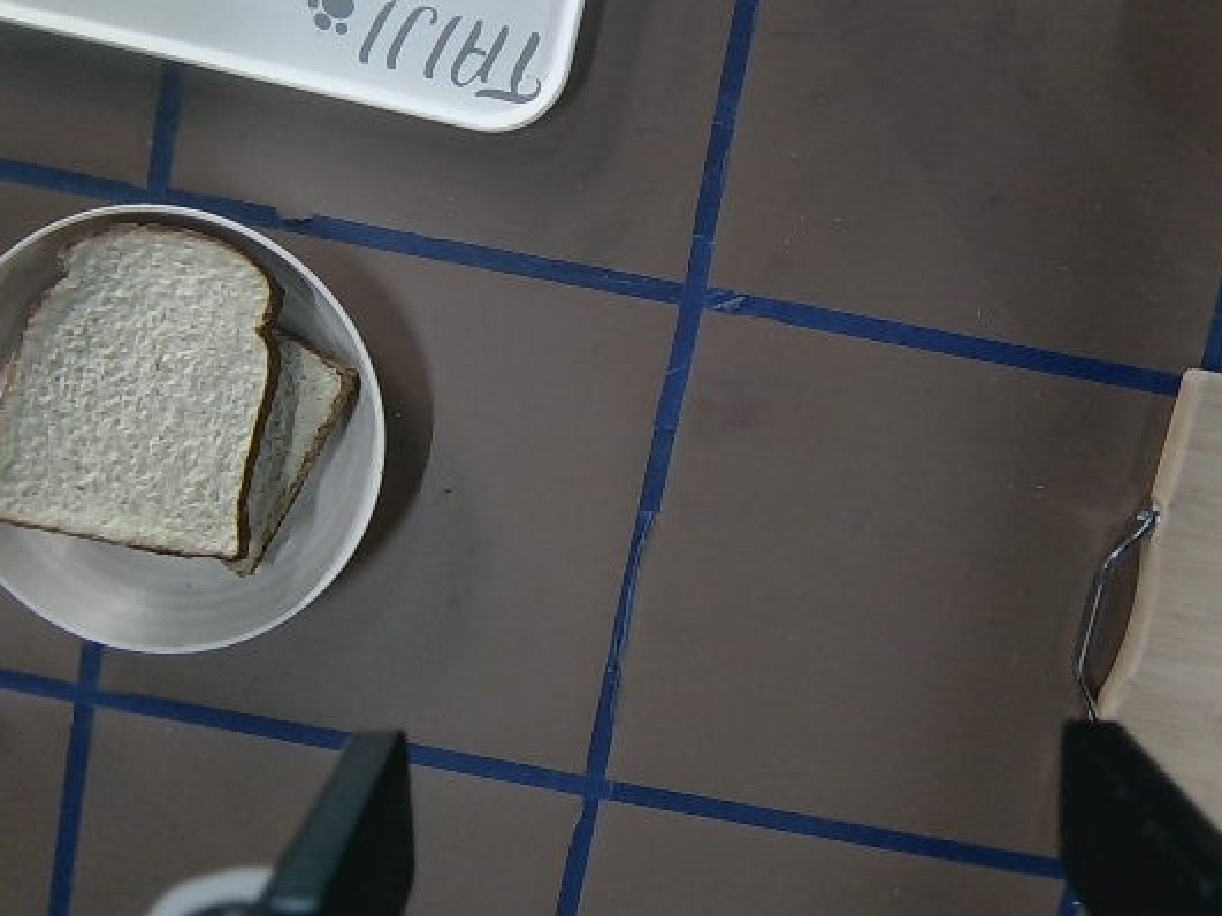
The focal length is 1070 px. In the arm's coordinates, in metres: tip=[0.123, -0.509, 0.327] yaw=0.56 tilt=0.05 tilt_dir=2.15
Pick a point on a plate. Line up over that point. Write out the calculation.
Plate: at (130, 599)
Spot straight below the gripper: (679, 448)
Gap right in the image ~ -0.256 m
Gap up in the image ~ -0.062 m
Image right, in the arm's axes = (cos(yaw), sin(yaw)) = (cos(0.56), sin(0.56)) = (0.847, 0.531)
Image up, in the arm's axes = (-sin(yaw), cos(yaw)) = (-0.531, 0.847)
Move = gap right * image right + gap up * image up = -0.256 * (0.847, 0.531) + (-0.062) * (-0.531, 0.847) = (-0.184, -0.188) m
New position = tip + move = (0.123, -0.509) + (-0.184, -0.188) = (-0.061, -0.697) m
Length of the move = sqrt((-0.184)**2 + (-0.188)**2) = 0.263 m
Already lined up (within 0.02 m)? 0.263 >= 0.02, so no
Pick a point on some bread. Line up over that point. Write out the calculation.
Bread: at (141, 373)
Spot straight below the gripper: (679, 448)
Gap right in the image ~ -0.229 m
Gap up in the image ~ 0.043 m
Image right, in the arm's axes = (cos(yaw), sin(yaw)) = (cos(0.56), sin(0.56)) = (0.847, 0.531)
Image up, in the arm's axes = (-sin(yaw), cos(yaw)) = (-0.531, 0.847)
Move = gap right * image right + gap up * image up = -0.229 * (0.847, 0.531) + 0.043 * (-0.531, 0.847) = (-0.217, -0.085) m
New position = tip + move = (0.123, -0.509) + (-0.217, -0.085) = (-0.094, -0.594) m
Length of the move = sqrt((-0.217)**2 + (-0.085)**2) = 0.233 m
Already lined up (within 0.02 m)? 0.233 >= 0.02, so no
